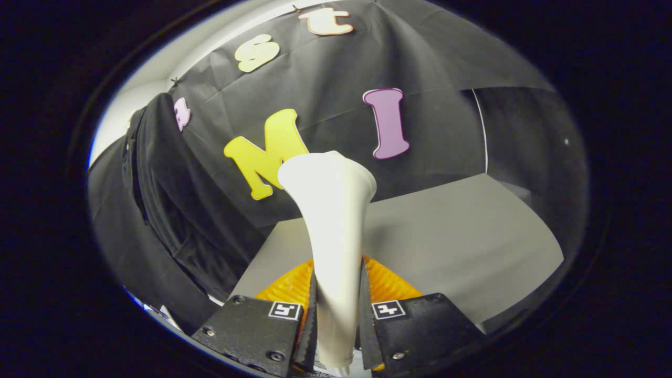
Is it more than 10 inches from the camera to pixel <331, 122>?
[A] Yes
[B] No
A
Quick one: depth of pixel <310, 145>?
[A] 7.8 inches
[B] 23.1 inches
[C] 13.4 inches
B
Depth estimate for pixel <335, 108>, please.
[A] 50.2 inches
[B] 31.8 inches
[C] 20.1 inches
C
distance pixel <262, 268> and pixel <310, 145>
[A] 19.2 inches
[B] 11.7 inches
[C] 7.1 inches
A
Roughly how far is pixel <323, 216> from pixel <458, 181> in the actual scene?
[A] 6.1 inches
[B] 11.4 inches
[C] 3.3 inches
B
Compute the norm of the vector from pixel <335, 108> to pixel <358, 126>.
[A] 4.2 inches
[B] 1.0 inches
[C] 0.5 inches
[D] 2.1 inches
A
